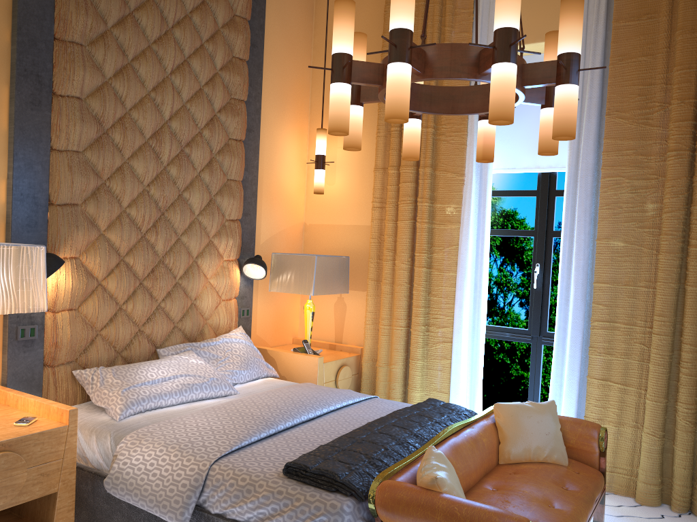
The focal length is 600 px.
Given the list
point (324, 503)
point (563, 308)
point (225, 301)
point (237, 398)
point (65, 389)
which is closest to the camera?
point (324, 503)

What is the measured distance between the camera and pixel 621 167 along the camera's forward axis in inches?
150

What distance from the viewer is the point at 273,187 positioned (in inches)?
194

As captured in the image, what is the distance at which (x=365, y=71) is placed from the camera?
2.47 meters

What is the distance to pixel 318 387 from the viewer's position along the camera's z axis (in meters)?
3.87

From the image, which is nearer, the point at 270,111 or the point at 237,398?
the point at 237,398

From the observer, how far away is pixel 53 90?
3228 mm

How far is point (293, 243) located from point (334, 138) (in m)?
0.97

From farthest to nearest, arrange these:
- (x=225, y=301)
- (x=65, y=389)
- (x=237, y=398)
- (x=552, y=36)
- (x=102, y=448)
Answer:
1. (x=225, y=301)
2. (x=237, y=398)
3. (x=65, y=389)
4. (x=102, y=448)
5. (x=552, y=36)

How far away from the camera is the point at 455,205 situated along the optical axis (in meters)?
4.40

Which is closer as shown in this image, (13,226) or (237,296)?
(13,226)

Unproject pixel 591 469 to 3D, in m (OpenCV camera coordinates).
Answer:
(1.29, 1.04, 3.20)

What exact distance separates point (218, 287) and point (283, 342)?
1.02 m

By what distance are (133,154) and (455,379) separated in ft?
8.75

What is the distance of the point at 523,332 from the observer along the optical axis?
4554 millimetres

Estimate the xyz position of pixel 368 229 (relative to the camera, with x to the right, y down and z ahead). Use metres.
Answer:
(0.17, -0.36, 4.96)

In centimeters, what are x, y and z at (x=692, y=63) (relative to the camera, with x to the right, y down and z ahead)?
(203, -124, 356)

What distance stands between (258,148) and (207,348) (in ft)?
5.24

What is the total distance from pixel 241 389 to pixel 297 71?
273 centimetres

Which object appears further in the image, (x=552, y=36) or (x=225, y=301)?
(x=225, y=301)

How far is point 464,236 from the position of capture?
4.36 m

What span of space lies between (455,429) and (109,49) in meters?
2.82

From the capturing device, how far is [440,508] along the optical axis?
2.12 metres
